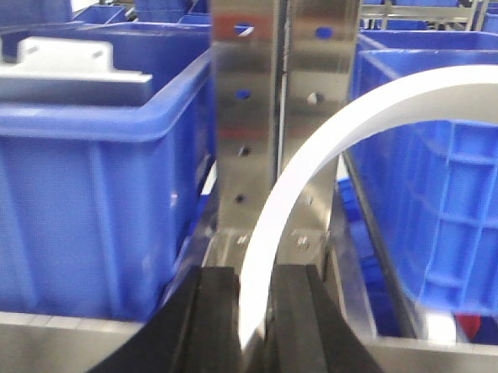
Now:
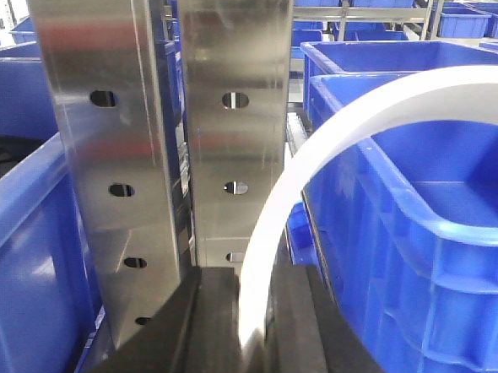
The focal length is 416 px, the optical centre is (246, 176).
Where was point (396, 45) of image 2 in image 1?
[437, 35]
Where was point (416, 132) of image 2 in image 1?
hidden
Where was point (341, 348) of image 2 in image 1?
on the gripper
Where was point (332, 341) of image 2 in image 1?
on the gripper
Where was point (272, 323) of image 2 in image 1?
on the gripper
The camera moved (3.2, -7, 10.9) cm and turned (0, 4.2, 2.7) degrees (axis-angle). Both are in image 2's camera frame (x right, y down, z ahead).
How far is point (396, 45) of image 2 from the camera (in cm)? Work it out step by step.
Match in image 1: (437, 35)
Lens distortion: small
Without the rotation = (437, 35) rotated by (0, -4.2, -2.7) degrees = (395, 31)
Shift in y = 31 - 45 = -14 px
Pixels from centre = 31 - 176 = -145 px
Depth = (focal length · move down - pixels from centre · move ahead) / shift = (416 · (-7) - (-145) · 10.9) / (-14) = (-2912 - (-1580.5)) / (-14) = -1331.5 / (-14) = 95.1 cm
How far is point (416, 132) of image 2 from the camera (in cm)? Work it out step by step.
Match in image 1: hidden, so can't triangulate
Depth ≈ 58.1 cm
